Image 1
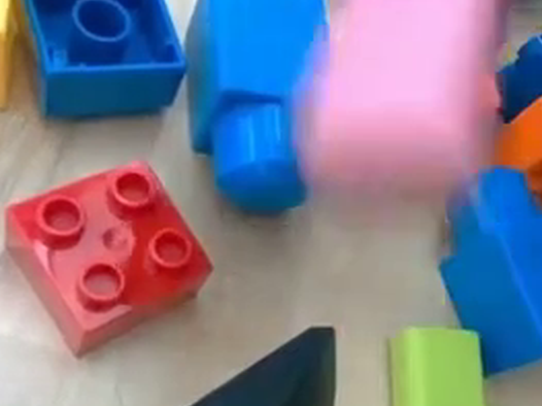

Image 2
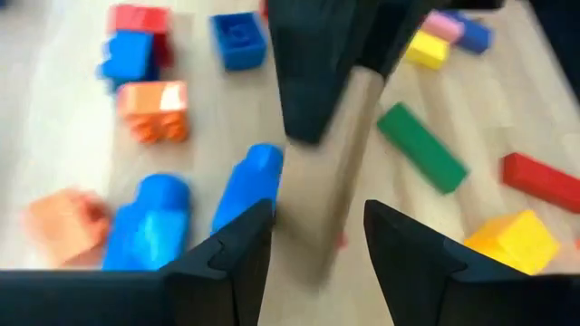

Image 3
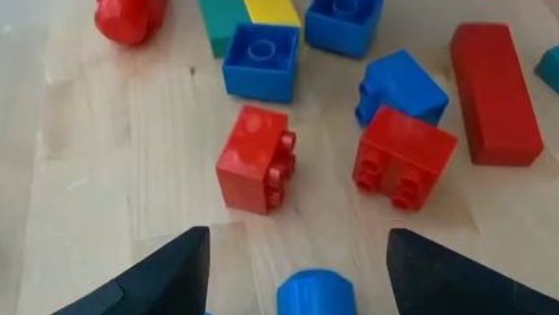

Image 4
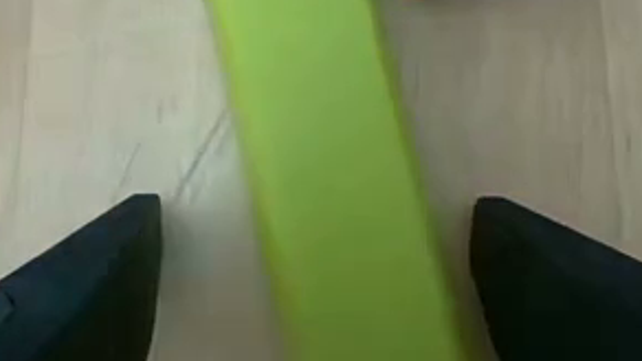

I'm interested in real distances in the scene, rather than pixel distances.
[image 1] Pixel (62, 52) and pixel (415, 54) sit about 10.6 cm from each other.
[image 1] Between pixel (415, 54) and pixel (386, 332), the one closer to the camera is pixel (415, 54).
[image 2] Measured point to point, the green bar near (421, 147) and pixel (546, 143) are 14.9 cm apart.
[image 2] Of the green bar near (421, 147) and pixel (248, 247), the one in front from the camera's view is pixel (248, 247).
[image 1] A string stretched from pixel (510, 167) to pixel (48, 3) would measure 12.9 cm.
